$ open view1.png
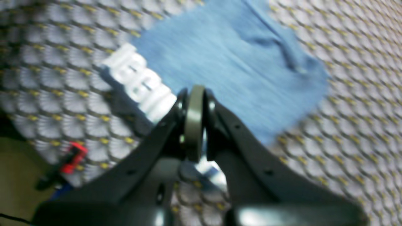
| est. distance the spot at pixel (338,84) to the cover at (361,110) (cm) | 5.2 |
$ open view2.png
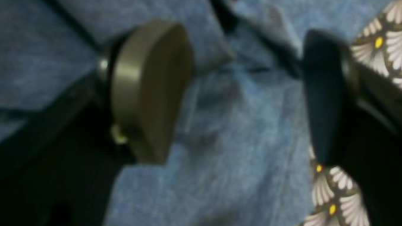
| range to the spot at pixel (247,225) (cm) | 17.6 |
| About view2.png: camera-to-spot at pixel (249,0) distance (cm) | 12.6 |
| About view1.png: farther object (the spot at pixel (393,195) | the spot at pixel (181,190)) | spot at pixel (393,195) |
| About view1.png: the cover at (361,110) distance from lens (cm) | 25.2 |
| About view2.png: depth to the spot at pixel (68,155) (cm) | 7.6 |
